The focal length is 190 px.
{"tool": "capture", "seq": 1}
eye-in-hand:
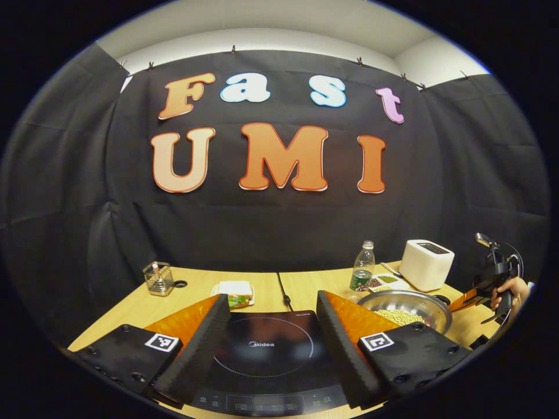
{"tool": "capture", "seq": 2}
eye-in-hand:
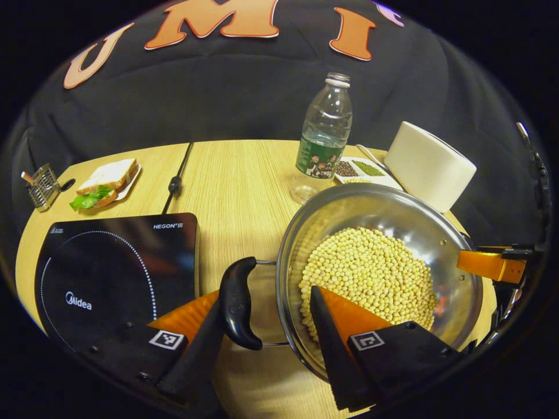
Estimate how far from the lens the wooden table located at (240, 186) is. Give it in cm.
28.5cm, roughly.

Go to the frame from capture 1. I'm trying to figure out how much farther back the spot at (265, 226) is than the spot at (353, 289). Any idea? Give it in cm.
25.2cm.

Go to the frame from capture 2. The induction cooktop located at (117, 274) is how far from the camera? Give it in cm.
Estimated at 10.5cm.

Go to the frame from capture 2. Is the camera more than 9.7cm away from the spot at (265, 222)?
yes

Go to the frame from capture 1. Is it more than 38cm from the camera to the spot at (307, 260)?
yes

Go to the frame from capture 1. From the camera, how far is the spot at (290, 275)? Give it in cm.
I'd say 67.4cm.

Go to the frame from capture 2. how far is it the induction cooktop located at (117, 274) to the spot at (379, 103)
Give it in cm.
Looks like 64.3cm.

